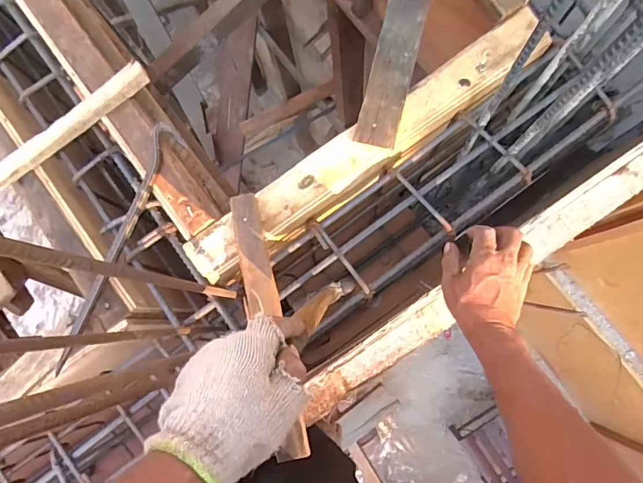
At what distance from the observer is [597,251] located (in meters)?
1.62

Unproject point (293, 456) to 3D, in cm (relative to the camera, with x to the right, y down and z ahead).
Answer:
(-3.4, 25.3, 52.9)

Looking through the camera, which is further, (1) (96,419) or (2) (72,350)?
(1) (96,419)

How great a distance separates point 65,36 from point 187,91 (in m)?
1.44

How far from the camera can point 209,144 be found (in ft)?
6.94

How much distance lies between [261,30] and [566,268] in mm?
1737

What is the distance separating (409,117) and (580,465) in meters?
0.47

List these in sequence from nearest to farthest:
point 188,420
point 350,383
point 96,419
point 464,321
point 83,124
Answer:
point 188,420 < point 464,321 < point 350,383 < point 83,124 < point 96,419

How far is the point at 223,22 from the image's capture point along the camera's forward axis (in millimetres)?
1116

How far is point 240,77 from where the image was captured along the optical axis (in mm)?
2142

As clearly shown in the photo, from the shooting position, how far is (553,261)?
184.4 centimetres

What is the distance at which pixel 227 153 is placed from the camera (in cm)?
218.9

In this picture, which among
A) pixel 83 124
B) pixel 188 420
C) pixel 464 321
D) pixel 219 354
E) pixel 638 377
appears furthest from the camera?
pixel 638 377

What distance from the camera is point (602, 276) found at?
1681 millimetres

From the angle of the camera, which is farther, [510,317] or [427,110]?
[427,110]

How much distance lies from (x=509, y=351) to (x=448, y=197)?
0.61 metres

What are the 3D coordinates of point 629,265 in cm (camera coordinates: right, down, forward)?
(101.7, 8.0, 152.7)

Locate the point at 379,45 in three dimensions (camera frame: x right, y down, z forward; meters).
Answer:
(0.082, -0.277, 0.650)

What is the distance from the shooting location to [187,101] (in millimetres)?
2086

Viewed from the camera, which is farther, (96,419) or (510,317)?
(96,419)

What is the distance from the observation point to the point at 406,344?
0.60 metres

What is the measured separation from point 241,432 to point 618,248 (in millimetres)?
1602
